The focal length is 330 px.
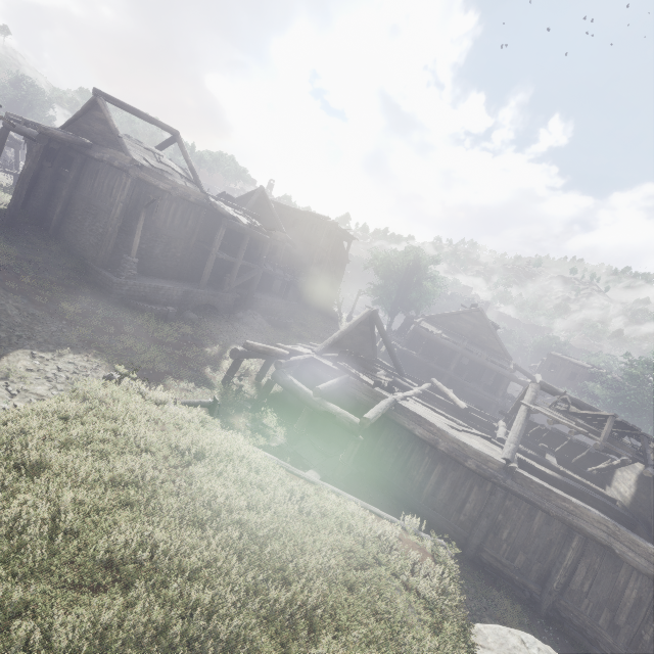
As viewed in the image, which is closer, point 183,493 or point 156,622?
point 156,622

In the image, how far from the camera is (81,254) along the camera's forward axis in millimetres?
18406

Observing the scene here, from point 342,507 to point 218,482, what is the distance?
259cm

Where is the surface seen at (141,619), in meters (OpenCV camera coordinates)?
(-1.81, 2.86, 3.19)

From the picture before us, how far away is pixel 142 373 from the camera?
13289mm

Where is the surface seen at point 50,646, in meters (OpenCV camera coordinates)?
(-2.40, 2.77, 2.84)

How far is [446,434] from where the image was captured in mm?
12680

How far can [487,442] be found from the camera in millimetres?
13883

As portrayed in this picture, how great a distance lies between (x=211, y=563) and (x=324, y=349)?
12888 millimetres

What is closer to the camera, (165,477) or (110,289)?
(165,477)

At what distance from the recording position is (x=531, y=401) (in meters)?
14.5

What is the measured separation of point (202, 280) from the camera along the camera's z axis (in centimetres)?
2144

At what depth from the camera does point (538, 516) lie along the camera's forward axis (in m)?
11.0

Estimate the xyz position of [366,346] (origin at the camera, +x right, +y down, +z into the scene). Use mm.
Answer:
(2619, 1326, 21766)

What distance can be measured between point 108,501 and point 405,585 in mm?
4638

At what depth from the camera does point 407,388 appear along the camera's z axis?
18.2 m

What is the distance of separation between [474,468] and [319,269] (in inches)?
1055

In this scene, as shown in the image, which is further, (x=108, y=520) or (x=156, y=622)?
(x=108, y=520)

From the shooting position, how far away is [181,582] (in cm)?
364

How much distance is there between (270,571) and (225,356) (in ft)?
49.6

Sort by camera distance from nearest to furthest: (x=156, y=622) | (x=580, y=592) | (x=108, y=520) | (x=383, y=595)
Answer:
(x=156, y=622)
(x=108, y=520)
(x=383, y=595)
(x=580, y=592)

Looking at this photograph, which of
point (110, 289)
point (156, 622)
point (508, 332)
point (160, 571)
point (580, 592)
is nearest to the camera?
point (156, 622)

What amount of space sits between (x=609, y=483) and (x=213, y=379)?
19077 millimetres
